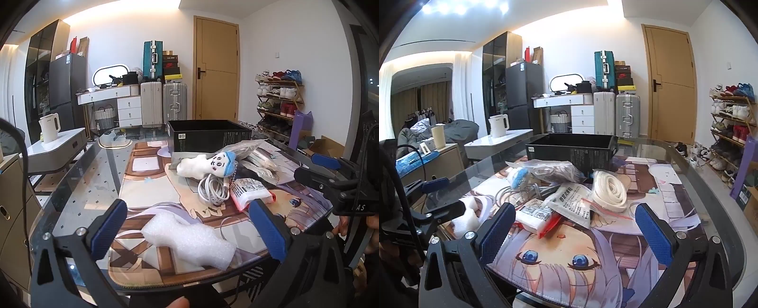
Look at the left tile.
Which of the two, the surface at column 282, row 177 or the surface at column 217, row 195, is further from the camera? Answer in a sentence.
Looking at the surface at column 282, row 177 and the surface at column 217, row 195, the one further back is the surface at column 282, row 177.
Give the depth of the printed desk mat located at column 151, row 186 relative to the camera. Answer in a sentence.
The camera is separated from the printed desk mat located at column 151, row 186 by 0.233 meters.
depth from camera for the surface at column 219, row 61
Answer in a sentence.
The surface at column 219, row 61 lies at roughly 2.235 meters from the camera.
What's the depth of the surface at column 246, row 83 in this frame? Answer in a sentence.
Looking through the camera, the surface at column 246, row 83 is about 2.293 meters away.
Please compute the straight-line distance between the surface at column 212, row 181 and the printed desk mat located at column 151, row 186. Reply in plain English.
Straight-line distance, the surface at column 212, row 181 to the printed desk mat located at column 151, row 186: 0.102 meters.
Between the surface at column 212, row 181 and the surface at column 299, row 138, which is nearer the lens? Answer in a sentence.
In this photo, of the surface at column 299, row 138 and the surface at column 212, row 181, the one closer to the camera is the surface at column 212, row 181.
